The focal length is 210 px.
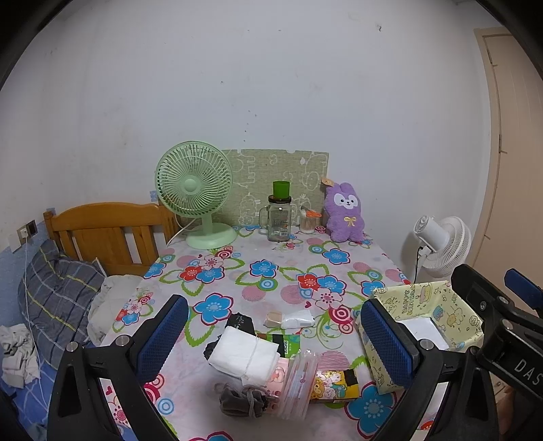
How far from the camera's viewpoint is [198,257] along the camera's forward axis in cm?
57.5

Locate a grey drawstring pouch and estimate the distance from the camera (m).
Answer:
(242, 400), 0.189 m

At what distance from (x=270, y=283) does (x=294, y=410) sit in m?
0.310

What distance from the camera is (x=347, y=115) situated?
2.082 feet

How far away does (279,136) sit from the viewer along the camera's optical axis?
66.5cm

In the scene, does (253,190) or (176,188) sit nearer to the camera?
(176,188)

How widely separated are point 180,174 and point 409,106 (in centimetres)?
89.8

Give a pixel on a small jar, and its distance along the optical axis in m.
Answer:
(307, 222), 0.723 m

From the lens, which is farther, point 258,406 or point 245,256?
point 245,256

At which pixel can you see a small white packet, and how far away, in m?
(298, 318), 0.356 m

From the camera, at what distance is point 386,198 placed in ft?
2.555

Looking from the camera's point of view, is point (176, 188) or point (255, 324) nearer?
point (255, 324)

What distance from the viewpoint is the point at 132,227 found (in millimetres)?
734

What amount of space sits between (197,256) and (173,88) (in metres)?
0.614

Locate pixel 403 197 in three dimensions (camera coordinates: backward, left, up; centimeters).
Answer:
(-77.8, -56.8, 17.2)

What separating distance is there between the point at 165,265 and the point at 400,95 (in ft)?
3.457

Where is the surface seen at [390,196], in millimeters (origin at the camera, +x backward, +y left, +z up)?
(-774, -495, 174)

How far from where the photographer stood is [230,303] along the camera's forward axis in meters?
0.416

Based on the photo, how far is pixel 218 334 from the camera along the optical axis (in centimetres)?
33.9

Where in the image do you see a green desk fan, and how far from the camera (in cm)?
[197, 193], 50.8 cm

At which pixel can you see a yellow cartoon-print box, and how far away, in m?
(424, 326), 0.317 m

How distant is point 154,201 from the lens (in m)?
0.716

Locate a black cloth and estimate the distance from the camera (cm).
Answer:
(241, 322), 31.7 cm
